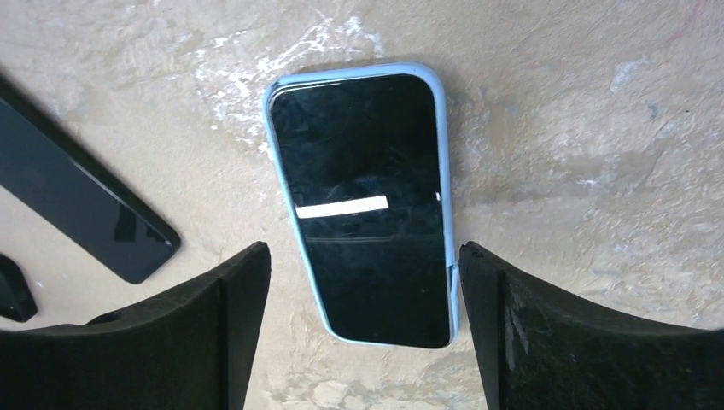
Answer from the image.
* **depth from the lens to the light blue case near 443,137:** 14.1 cm
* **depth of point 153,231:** 21.9 cm
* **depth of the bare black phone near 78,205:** 22.3 cm
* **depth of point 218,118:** 17.5 cm
